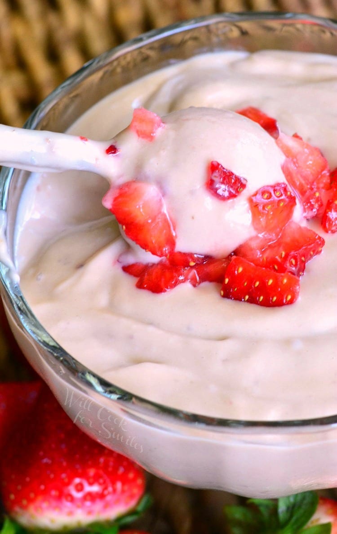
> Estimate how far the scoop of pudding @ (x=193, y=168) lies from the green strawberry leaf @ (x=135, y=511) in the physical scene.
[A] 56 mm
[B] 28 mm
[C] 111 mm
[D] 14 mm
[C]
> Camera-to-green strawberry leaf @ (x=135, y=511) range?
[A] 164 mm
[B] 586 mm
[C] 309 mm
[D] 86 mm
[C]
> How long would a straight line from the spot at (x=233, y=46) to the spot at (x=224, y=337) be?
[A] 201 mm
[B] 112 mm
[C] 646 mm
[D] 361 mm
[B]
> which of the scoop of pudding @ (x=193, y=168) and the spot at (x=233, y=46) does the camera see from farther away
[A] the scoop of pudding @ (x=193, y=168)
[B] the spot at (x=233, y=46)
[B]
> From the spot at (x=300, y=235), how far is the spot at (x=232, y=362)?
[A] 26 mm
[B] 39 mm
[B]
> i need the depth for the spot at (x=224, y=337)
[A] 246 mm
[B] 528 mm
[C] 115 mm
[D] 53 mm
[A]
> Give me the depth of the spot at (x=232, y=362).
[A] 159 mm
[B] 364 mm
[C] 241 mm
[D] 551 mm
[C]
